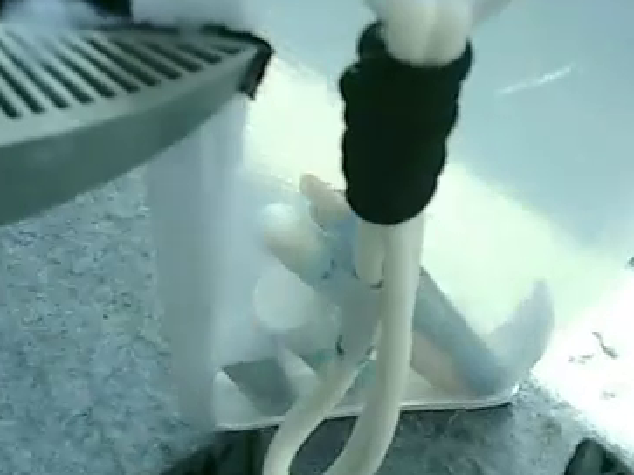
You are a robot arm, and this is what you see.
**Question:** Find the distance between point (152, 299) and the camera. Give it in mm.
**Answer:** 303

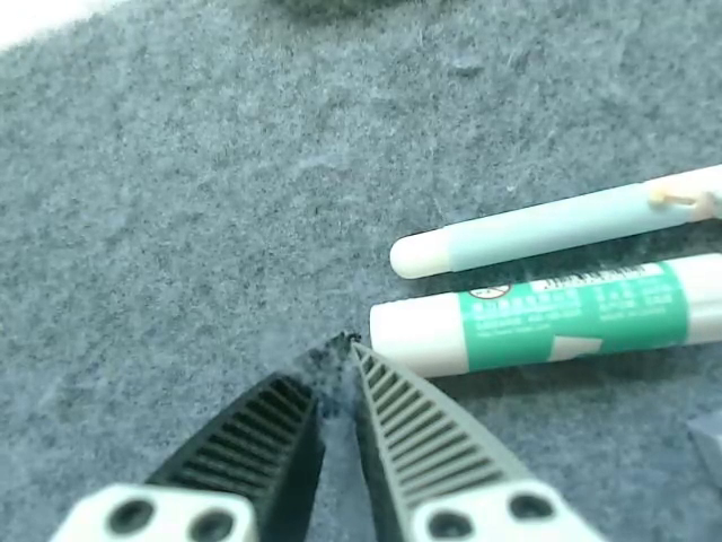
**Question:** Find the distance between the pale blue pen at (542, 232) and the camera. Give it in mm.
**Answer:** 125

